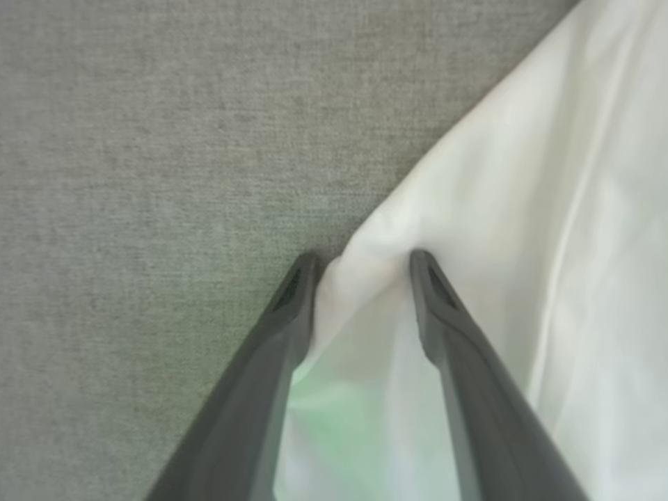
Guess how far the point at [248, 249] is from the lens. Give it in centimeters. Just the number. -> 11.1
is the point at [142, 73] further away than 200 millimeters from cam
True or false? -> False.
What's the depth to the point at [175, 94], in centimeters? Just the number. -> 10.3
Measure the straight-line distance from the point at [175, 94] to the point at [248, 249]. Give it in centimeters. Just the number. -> 5.1
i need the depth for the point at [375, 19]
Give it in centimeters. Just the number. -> 9.3
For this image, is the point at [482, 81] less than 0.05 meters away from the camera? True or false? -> False.
